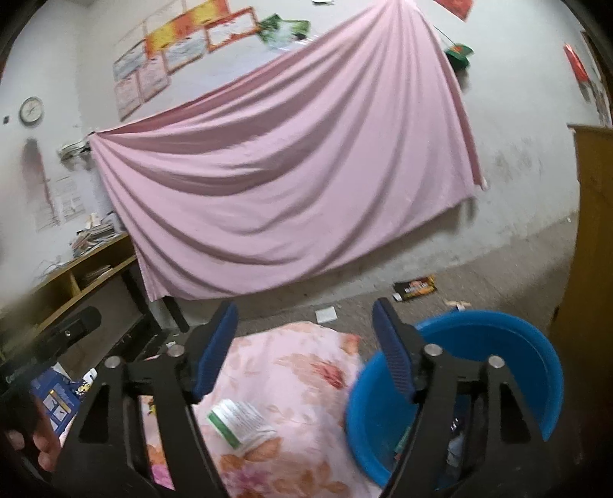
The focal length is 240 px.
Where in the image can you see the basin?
(498, 333)

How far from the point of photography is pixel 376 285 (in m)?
1.138

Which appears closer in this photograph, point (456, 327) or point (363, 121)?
point (456, 327)

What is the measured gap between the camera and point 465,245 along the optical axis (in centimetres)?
102.1

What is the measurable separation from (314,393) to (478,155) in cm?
108.1

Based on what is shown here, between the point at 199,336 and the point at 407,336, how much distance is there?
0.271 ft

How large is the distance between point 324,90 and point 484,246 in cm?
112.7

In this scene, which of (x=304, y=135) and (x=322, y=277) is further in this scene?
(x=322, y=277)

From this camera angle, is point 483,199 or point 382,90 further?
point 483,199

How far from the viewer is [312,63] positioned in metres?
0.758

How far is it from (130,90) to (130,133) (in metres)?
0.315

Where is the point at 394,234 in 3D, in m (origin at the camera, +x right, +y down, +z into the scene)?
(0.388, -0.042, 0.945)

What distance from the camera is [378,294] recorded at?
1.104m

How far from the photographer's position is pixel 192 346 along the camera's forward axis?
7.7 cm

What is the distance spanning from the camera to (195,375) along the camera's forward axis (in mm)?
65

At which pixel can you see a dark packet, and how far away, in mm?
[415, 287], 1038 mm

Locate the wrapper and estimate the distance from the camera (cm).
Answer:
(238, 419), 18.7 cm

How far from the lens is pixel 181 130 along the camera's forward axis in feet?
2.831

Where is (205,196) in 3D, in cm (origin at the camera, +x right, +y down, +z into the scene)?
(-43.4, -21.4, 98.3)

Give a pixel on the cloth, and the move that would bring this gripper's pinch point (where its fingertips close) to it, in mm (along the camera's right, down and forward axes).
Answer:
(290, 363), offset (-15, 105, 124)

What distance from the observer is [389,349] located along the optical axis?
87 millimetres
